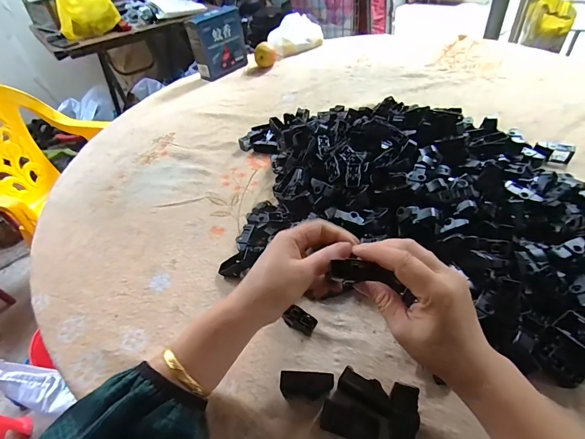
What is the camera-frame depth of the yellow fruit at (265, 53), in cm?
93.2
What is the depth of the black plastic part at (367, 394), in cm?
30.7
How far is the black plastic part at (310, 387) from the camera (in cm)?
31.9
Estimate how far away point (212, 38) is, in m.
0.877
